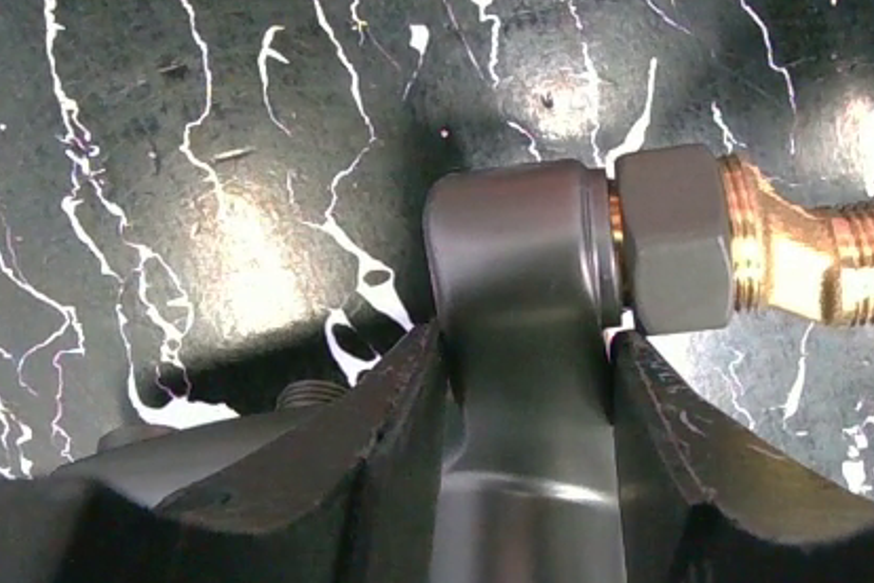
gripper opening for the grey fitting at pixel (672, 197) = 0.015 m
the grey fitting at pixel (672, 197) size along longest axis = 0.027 m
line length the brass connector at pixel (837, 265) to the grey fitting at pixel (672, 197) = 0.028 m
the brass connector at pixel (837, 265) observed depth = 0.124 m
